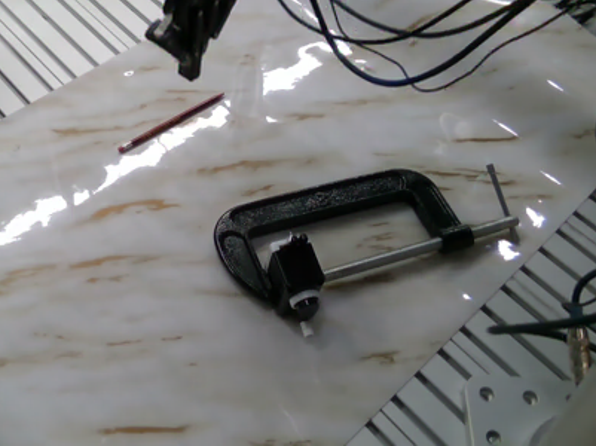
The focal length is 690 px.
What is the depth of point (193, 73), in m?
0.75
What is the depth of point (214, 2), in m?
0.69
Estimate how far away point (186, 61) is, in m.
0.73
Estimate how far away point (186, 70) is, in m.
0.75
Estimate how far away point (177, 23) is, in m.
0.68
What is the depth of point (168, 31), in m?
0.68
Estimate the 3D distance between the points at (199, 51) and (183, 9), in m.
0.08
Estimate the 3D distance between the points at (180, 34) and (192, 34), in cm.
1.9
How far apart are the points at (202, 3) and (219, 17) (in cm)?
4.7
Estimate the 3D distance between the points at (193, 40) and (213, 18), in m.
0.03
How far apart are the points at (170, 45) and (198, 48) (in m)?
0.07
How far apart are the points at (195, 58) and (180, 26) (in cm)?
6.0
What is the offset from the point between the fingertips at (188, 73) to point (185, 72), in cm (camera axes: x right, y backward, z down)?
-0.3, 2.1, 0.2
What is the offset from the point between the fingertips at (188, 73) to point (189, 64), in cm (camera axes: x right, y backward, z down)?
0.2, 2.3, -0.6
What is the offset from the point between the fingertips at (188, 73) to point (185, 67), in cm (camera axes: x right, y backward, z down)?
-0.3, 2.5, -0.3
